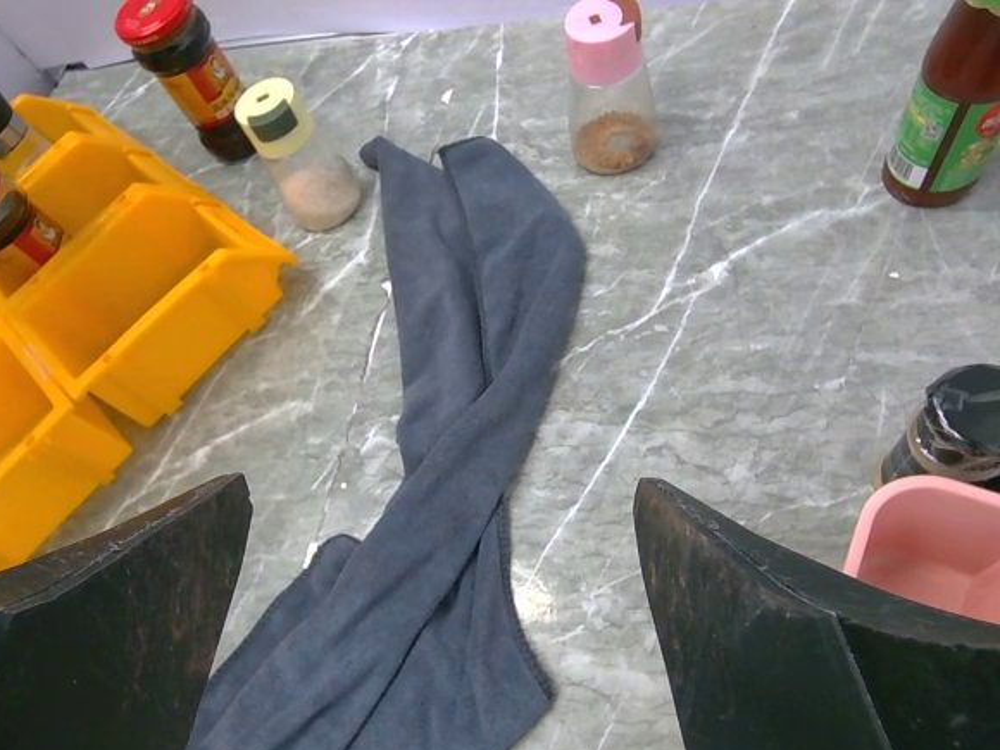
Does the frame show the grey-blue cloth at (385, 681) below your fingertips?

Yes.

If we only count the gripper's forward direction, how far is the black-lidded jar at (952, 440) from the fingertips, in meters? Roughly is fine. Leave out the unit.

0.08

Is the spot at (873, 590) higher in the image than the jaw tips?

No.

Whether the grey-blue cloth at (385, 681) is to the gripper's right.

No.

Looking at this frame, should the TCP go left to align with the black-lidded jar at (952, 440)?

No.

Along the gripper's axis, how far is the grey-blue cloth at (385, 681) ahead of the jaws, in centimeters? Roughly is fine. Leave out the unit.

4

